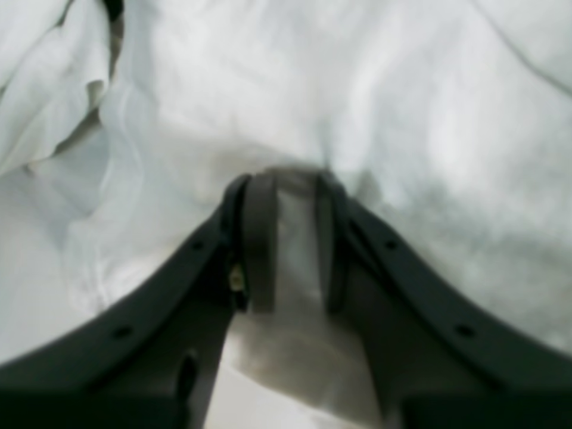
(1) i need the depth for the surface at (478,279)
a. 18.0 cm
b. 10.0 cm
Solution: b. 10.0 cm
(2) Judging from the image, how far is the surface at (198,127) from the surface at (512,249)?
a. 18.3 cm
b. 11.4 cm
Solution: b. 11.4 cm
(3) Report the depth value at the surface at (374,197).
a. 7.3 cm
b. 4.8 cm
c. 11.1 cm
d. 3.2 cm
Solution: c. 11.1 cm
(4) What's the camera depth reading for the surface at (402,273)?
a. 7.2 cm
b. 1.9 cm
c. 3.7 cm
d. 1.0 cm
Solution: a. 7.2 cm
